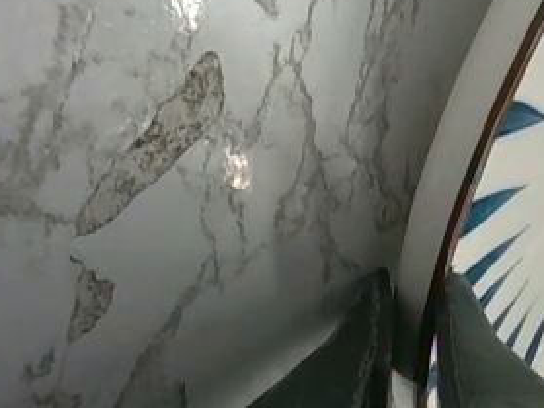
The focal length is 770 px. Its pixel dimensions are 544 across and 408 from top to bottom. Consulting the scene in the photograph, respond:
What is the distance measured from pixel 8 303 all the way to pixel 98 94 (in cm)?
2.5

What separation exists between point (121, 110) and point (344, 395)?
0.04 metres

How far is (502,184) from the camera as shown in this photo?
16.1 centimetres

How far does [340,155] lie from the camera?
0.421 feet

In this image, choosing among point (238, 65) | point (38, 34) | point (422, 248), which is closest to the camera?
point (38, 34)

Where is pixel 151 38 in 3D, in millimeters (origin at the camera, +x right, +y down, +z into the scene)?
(-14, -19, 92)

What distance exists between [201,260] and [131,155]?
0.02 metres

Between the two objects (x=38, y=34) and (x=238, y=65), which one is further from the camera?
(x=238, y=65)

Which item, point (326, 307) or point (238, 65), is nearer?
point (238, 65)

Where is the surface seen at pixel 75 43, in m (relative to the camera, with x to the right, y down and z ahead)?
(-0.020, -0.017, 0.085)

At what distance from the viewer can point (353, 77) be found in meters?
0.12

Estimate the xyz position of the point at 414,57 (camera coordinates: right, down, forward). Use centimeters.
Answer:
(2.5, -2.6, 13.4)

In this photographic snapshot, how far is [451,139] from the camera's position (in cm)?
12.4

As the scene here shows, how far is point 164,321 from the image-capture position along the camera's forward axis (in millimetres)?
112

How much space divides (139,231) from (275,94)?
0.03m

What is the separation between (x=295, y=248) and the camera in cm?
12.8

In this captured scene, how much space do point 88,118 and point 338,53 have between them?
0.142 feet

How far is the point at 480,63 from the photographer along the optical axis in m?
0.12

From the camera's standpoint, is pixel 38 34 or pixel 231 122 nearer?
pixel 38 34

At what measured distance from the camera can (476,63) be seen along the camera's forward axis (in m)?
0.12

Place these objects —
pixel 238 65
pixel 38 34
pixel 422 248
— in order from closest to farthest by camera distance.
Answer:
1. pixel 38 34
2. pixel 238 65
3. pixel 422 248

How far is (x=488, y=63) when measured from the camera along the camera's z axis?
12.0cm
